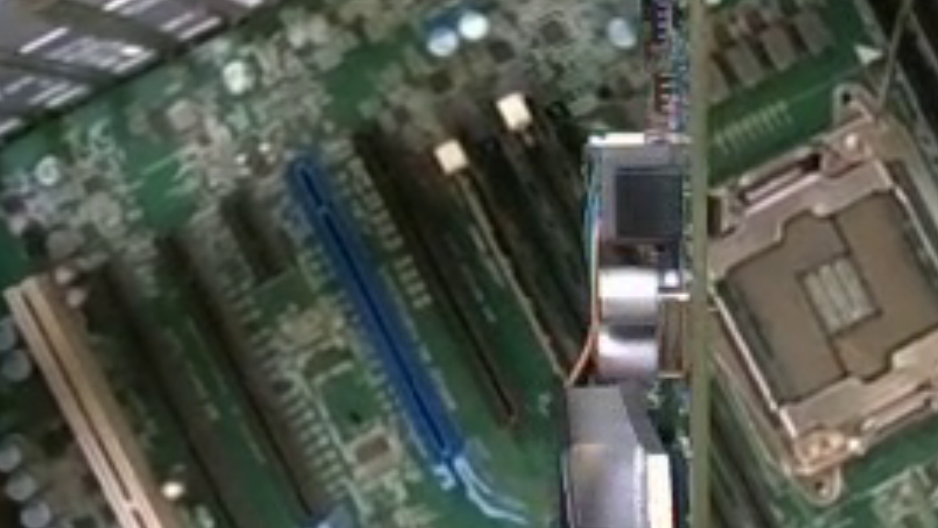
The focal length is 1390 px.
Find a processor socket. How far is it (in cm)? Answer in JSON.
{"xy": [862, 330], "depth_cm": 38.3}
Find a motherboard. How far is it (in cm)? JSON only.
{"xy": [264, 295], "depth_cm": 38.3}
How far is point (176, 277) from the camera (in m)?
0.376
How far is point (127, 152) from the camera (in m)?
0.382
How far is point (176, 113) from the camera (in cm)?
38.1
